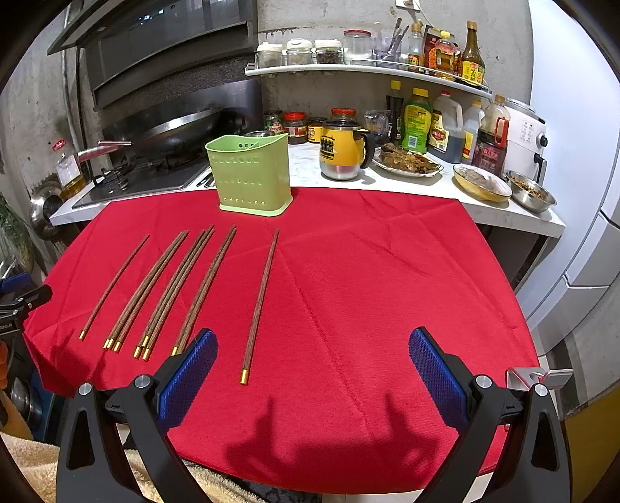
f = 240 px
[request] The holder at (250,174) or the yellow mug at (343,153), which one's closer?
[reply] holder
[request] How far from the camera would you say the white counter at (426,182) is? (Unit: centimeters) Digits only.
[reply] 53.6
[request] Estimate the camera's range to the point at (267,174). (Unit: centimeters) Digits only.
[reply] 36.7
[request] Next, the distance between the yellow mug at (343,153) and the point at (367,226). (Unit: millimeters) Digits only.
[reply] 193
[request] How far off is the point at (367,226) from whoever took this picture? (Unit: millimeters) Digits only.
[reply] 391
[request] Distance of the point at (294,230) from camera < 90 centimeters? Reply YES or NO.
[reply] YES.
